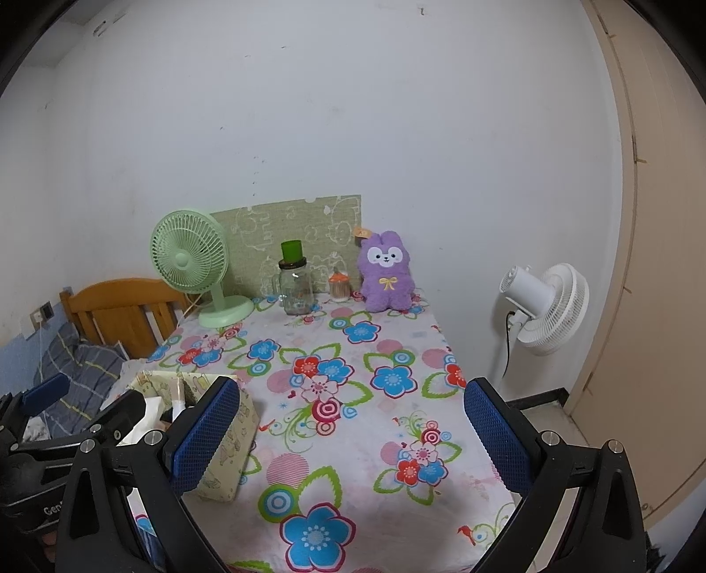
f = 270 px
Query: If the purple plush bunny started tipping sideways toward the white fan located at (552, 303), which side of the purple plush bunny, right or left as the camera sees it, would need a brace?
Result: right
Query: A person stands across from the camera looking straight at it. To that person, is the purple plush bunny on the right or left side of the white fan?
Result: right
